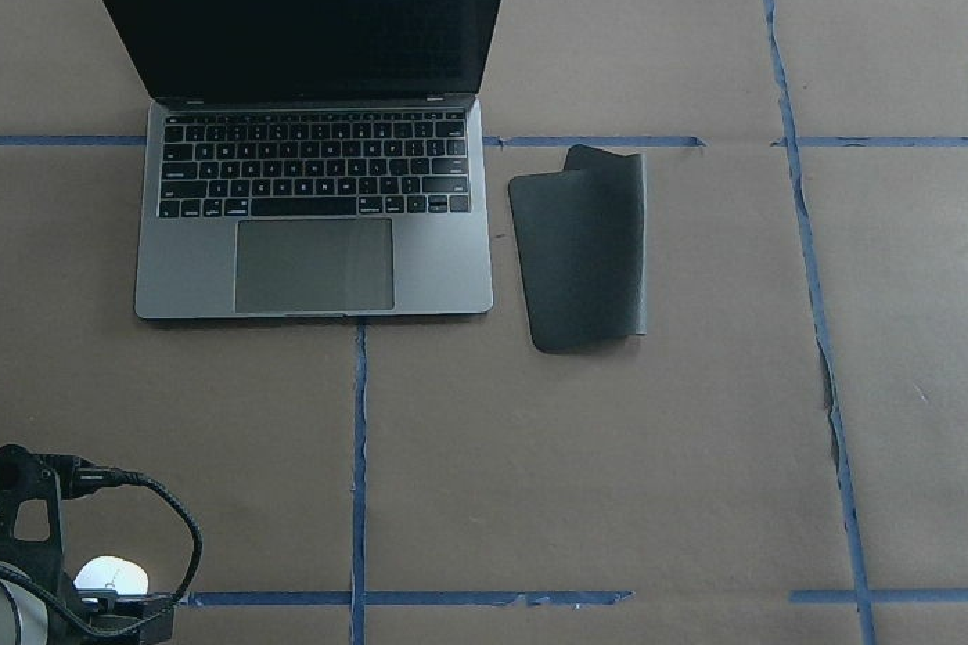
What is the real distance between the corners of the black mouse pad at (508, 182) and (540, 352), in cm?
16.2
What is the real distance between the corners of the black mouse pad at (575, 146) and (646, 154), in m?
0.064
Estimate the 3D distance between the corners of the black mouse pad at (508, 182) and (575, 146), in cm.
7.1
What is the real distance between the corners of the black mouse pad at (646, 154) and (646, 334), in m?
0.165
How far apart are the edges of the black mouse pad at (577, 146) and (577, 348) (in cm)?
19.2
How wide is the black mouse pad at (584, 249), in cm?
10.8
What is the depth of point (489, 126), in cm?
90.0
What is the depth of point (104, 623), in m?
0.591
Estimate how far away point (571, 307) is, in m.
0.833
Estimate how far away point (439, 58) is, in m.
0.910
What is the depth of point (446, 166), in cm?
88.3
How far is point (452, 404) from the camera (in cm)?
81.4
